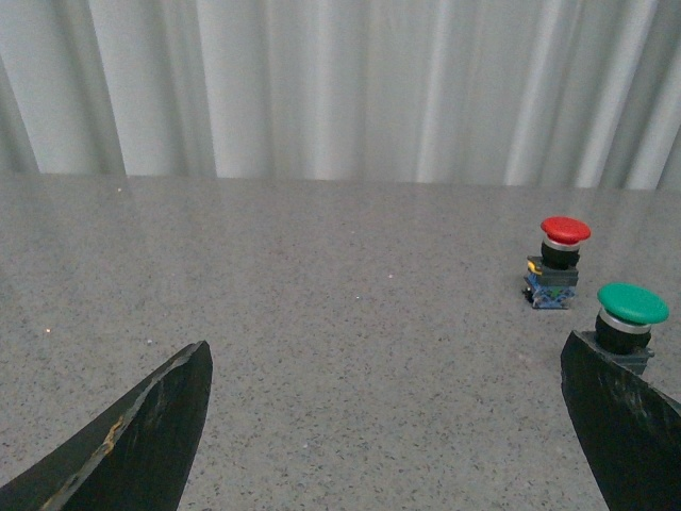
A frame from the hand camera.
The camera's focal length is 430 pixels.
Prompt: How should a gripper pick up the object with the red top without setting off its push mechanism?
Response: Grip it gently by the sides of its body and avoid pressing down on the top.

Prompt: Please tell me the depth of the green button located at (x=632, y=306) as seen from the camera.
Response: 258 millimetres

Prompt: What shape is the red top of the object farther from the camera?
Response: Round, like a disc

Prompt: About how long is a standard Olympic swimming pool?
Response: 50 metres

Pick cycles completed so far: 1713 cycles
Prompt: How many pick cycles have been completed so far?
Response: 1713 cycles have been completed so far.

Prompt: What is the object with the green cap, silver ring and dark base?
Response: It is a push button switch.

